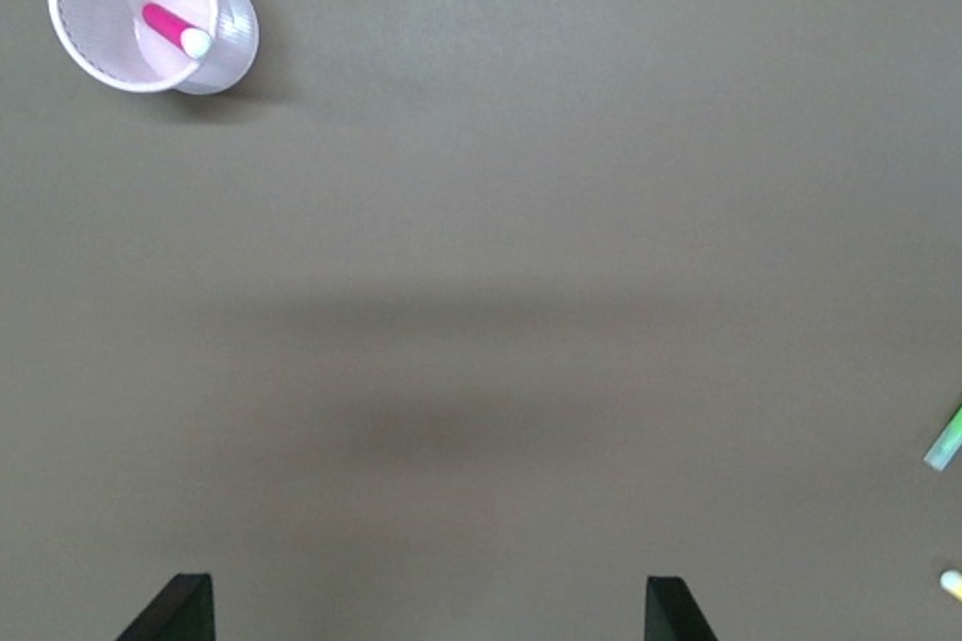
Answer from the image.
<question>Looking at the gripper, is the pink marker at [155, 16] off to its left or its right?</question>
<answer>left</answer>
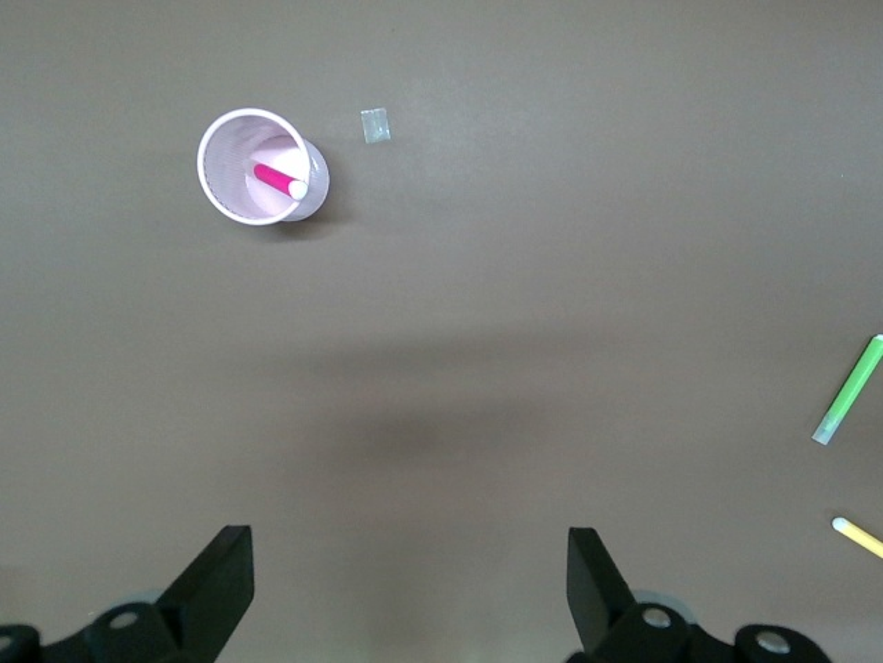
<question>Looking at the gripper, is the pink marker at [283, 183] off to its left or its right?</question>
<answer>left</answer>
